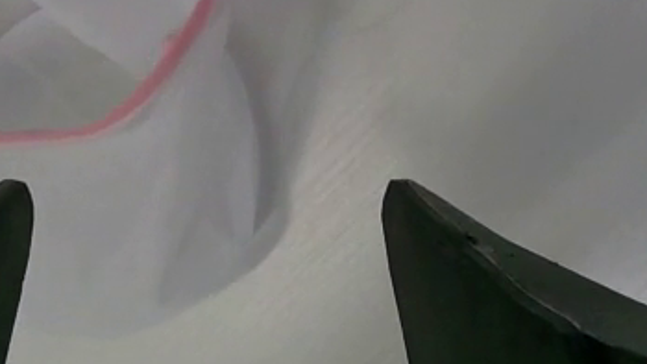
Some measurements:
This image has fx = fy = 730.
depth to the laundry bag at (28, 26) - 34.5 centimetres
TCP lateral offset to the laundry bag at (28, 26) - left 8.8 centimetres
